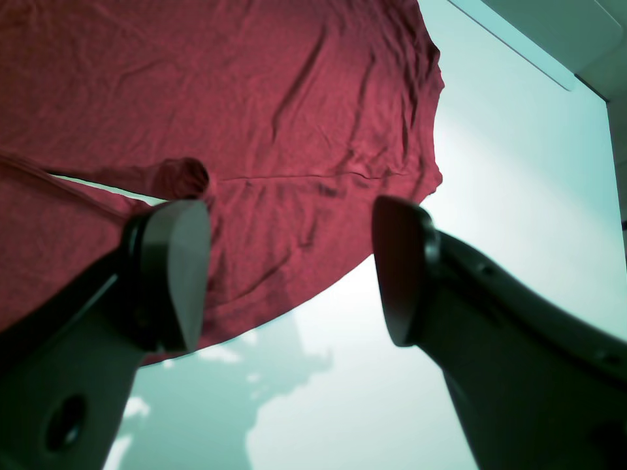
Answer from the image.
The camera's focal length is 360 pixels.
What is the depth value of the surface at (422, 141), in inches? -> 17.2 inches
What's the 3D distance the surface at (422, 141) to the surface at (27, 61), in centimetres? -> 39.2 centimetres
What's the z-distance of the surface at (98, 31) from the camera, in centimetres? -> 29.1 centimetres
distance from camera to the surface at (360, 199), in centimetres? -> 36.6 centimetres
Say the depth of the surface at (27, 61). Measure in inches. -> 10.1 inches
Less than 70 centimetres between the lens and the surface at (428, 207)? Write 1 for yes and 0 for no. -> 1
